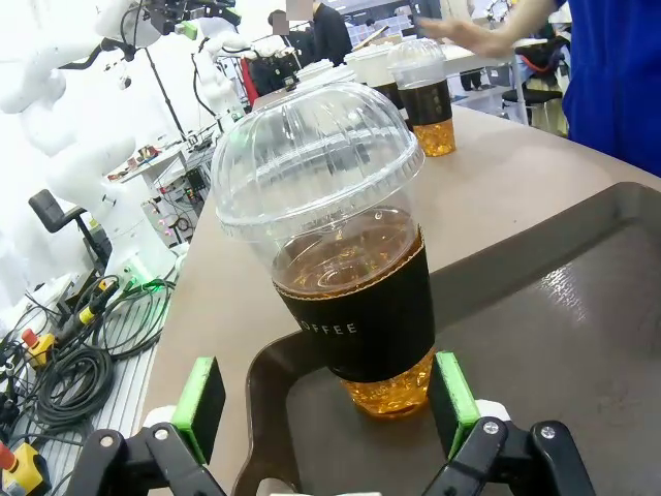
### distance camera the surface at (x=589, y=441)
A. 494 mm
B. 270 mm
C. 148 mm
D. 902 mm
C. 148 mm

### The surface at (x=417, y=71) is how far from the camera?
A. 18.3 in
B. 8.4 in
A. 18.3 in

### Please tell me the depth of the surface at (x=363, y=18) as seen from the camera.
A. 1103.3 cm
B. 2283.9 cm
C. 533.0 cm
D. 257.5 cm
C. 533.0 cm

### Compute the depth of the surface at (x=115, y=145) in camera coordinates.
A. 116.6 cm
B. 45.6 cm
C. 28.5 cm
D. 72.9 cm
D. 72.9 cm

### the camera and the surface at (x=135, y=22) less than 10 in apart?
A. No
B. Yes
A. No

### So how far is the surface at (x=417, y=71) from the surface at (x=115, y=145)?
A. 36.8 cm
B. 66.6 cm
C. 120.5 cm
B. 66.6 cm

